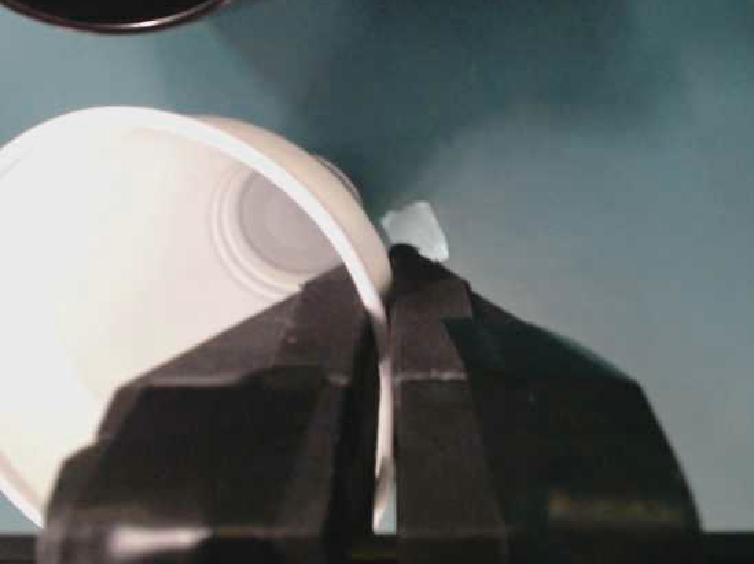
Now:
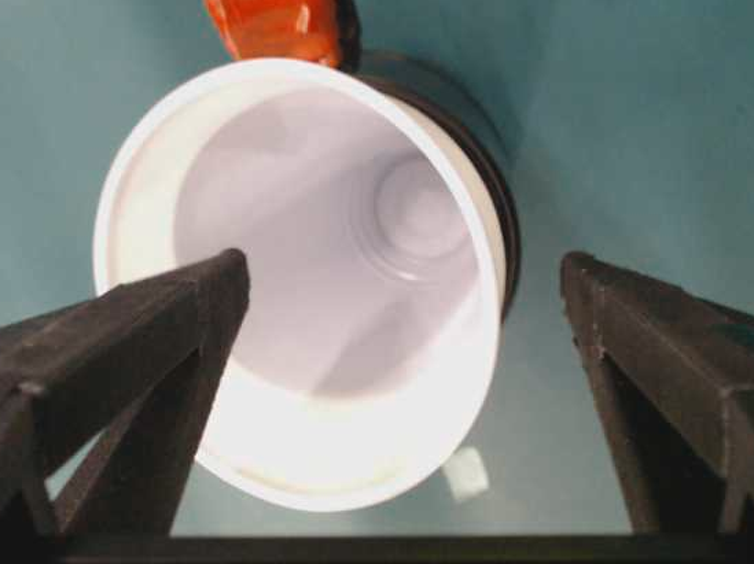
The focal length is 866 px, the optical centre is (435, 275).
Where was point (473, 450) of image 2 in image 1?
[426, 202]
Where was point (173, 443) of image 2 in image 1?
on the gripper
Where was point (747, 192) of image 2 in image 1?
out of view
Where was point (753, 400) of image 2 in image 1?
on the gripper
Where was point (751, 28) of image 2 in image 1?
out of view
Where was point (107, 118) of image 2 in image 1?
out of view
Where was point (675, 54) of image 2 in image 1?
out of view
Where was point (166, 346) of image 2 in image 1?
on the gripper
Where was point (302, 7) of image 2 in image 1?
out of view
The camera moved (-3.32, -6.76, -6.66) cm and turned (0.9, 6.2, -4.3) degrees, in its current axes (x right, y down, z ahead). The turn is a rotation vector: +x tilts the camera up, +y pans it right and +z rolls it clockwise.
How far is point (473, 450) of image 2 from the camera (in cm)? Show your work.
Match in image 1: (426, 202)
Lens distortion: small
Corrected for the turn = (426, 202) rotated by (-0.9, -6.2, 4.3) degrees = (337, 211)
Disparity in y = 211 - 450 = -239 px
Pixels from centre = 211 - 275 = -64 px
Depth = (focal length × move down - pixels from centre × move ahead) / disparity = (866 × (-6.76) - (-64) × (-6.66)) / (-239) = (-5854.16 - 426.24) / (-239) = -6280.4 / (-239) = 26.3 cm
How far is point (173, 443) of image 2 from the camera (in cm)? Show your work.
Match in image 1: it moves with the camera, so can't triangulate
Estimated depth ≈ 9.9 cm
